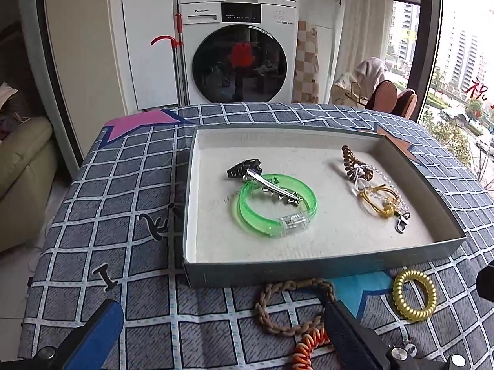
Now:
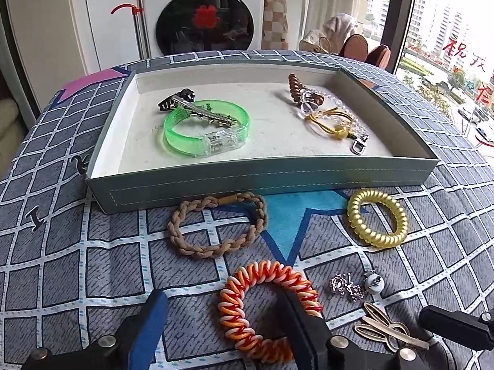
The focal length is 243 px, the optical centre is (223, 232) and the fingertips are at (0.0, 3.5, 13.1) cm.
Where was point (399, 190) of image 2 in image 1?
[431, 265]
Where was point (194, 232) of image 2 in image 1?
[277, 312]
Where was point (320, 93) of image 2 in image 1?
[370, 168]
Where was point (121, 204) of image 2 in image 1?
[210, 283]
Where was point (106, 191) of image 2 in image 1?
[200, 272]
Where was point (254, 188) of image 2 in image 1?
[325, 274]
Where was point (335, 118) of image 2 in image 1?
[383, 196]
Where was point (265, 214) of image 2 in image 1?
[334, 299]
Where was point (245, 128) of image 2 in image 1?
[314, 212]
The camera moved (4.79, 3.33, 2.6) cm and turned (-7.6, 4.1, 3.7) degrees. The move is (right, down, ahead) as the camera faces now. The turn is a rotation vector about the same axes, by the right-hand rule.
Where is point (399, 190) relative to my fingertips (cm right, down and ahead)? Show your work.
Match in image 1: (431, 265)
Lens distortion: too large to triangulate
Estimated depth ≈ 17.3 cm
Right of the camera ≈ 15.8 cm
Down from the camera ≈ -3.7 cm
From the fingertips = (right, down, depth) - fingertips = (15.8, -3.7, 17.3) - (0.0, 3.5, 13.1) = (15.8, -7.2, 4.2) cm
If I closed now, would that point be between the fingertips? no
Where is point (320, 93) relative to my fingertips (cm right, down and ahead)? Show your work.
Match in image 1: (370, 168)
Lens distortion: too large to triangulate
Estimated depth ≈ 22.6 cm
Right of the camera ≈ 11.0 cm
Down from the camera ≈ -15.7 cm
From the fingertips = (right, down, depth) - fingertips = (11.0, -15.7, 22.6) - (0.0, 3.5, 13.1) = (11.0, -19.2, 9.5) cm
If I closed now, would that point be between the fingertips? no
